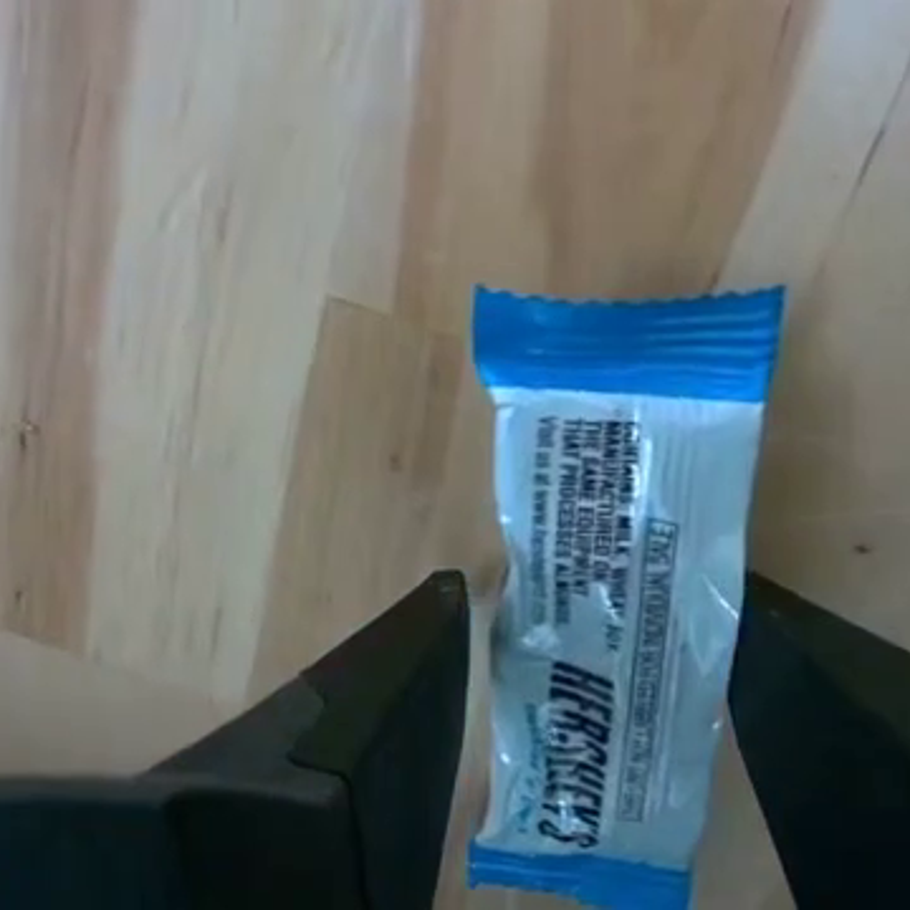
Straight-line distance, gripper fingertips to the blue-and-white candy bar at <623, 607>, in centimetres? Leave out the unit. 1.5
